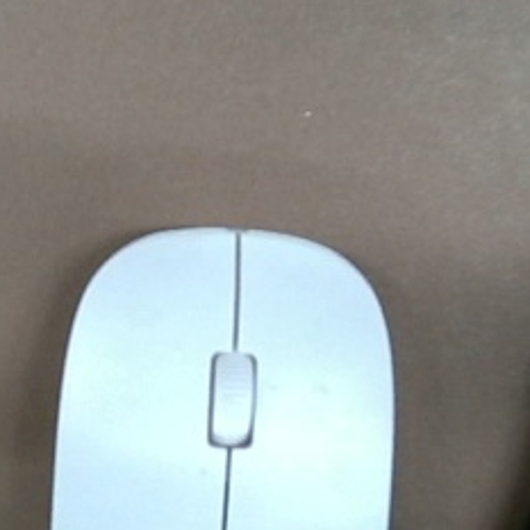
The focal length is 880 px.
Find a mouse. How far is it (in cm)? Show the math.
Location: (226, 406)
Edges: (53, 507), (387, 524)
Span in the image = √((387 - 53)² + (524 - 507)²) = 334 px
Physical span ≈ 5.4 cm
Distance = focal length × physical span / span in the image = 880 × 5.4 / 334 = 14.2 cm
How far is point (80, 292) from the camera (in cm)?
15.6
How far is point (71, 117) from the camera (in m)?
0.151
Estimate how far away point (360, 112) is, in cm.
15.3
